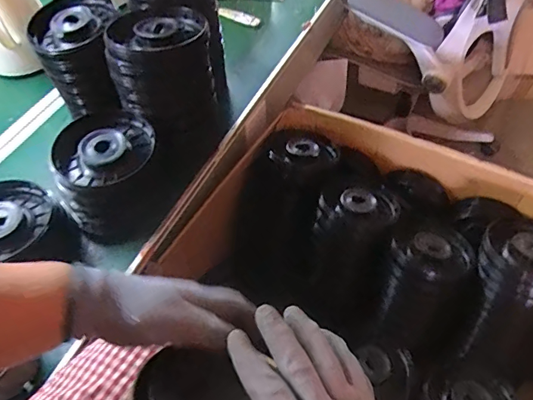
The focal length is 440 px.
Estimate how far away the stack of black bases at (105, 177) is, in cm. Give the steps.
Opposite edges: (87, 114), (133, 241)
Real size: about 18.1 cm
Size in the image = sqrt((133 - 87)^2 + (241 - 114)^2) = 135 px
Distance from the camera = focal length * real size / size in the image = 440 * 18.1 / 135 = 59.0 cm
